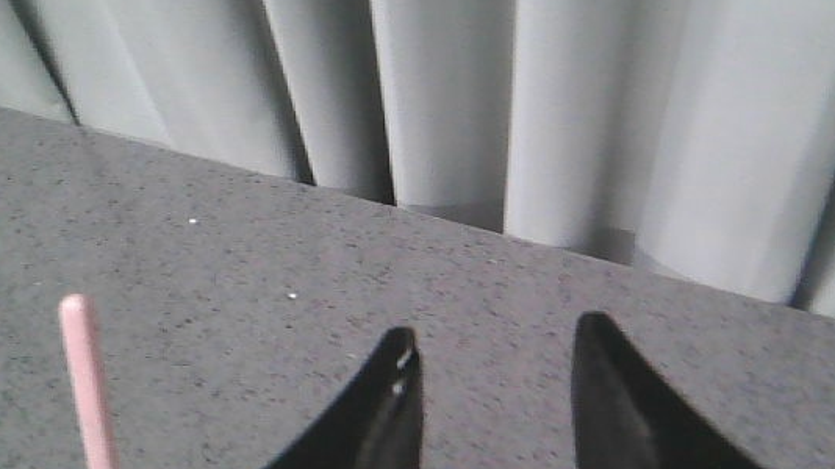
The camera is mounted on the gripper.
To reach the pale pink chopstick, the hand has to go left.
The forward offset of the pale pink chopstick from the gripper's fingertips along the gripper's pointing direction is 7.8 cm.
